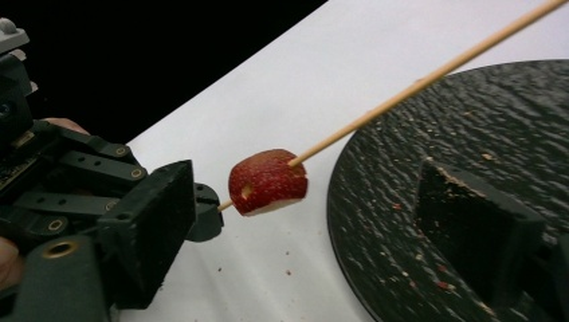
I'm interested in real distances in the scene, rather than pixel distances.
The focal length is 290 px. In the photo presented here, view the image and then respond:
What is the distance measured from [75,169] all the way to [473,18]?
1.238 feet

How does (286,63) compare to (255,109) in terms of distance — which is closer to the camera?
(255,109)

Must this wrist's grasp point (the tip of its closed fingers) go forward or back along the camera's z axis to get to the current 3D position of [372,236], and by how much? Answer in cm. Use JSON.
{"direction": "forward", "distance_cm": 5.8}

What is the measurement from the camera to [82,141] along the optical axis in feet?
0.532

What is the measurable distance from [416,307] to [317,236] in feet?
0.263

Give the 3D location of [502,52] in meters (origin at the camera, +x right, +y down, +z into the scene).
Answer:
(0.190, -0.094, 0.251)

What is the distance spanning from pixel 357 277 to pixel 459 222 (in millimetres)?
87

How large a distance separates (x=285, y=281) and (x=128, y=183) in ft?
0.374

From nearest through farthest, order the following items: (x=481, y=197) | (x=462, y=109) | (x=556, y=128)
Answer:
(x=481, y=197) < (x=556, y=128) < (x=462, y=109)

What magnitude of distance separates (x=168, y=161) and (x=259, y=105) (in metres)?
0.134

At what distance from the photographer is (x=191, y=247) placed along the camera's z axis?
248 millimetres

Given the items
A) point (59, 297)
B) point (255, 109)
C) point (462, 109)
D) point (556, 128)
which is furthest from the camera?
point (255, 109)

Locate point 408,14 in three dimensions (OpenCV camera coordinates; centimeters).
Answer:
(15.7, -18.5, 36.4)

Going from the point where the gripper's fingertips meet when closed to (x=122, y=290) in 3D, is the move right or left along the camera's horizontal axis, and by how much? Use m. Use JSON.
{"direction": "left", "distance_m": 0.046}

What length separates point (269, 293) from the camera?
191 mm

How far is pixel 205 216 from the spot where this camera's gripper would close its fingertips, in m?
0.072

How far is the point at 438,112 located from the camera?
213 mm

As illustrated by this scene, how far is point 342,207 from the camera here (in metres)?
0.188

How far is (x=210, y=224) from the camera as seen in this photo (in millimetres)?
160

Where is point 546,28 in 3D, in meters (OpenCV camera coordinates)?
(0.225, -0.113, 0.248)

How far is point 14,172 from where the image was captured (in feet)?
0.482

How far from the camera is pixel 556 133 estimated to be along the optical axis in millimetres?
170

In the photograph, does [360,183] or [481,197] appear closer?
[481,197]

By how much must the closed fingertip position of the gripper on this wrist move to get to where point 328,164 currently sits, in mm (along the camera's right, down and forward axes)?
(28, -4, 135)

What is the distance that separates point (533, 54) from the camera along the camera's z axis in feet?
0.773

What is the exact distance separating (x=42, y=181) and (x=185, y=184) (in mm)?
114

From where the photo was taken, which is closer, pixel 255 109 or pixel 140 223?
pixel 140 223
